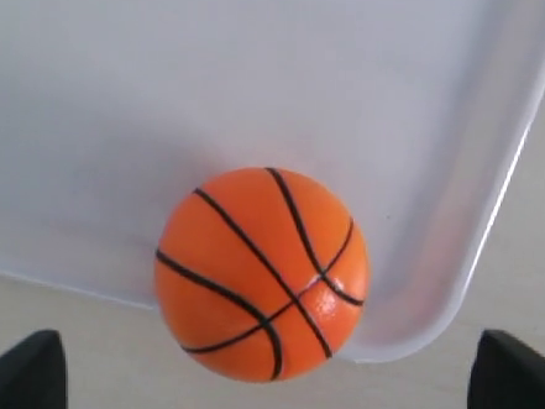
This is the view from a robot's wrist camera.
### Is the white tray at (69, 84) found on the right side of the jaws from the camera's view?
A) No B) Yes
A

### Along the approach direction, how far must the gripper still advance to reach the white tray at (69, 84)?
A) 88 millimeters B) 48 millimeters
A

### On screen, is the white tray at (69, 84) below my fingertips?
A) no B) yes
A

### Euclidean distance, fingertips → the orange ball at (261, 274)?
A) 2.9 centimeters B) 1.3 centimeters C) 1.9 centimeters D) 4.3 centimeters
A

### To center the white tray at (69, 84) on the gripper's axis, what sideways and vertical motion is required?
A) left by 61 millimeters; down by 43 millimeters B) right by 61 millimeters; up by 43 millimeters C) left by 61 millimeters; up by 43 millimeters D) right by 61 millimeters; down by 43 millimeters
C

